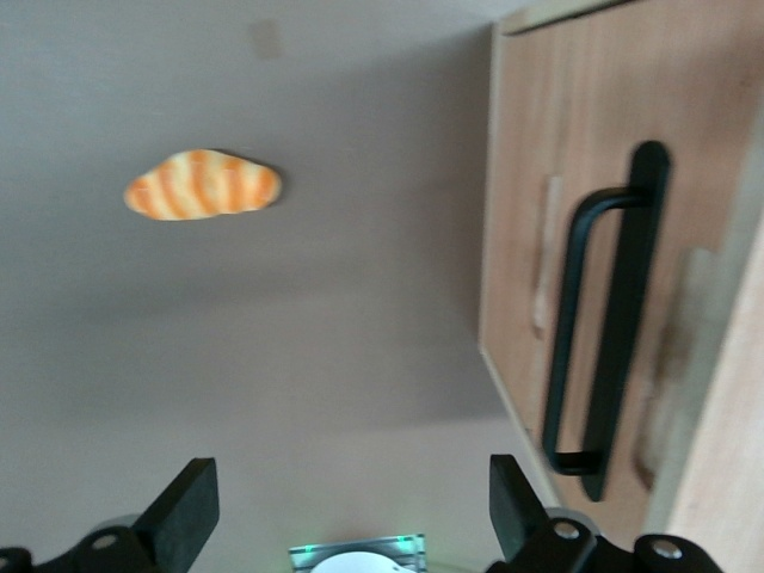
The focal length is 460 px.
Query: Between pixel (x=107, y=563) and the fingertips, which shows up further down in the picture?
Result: Pixel (x=107, y=563).
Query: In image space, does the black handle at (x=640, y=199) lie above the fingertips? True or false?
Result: True.
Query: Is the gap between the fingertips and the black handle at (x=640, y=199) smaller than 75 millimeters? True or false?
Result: False.
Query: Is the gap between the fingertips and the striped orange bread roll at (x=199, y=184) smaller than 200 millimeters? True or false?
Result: False.
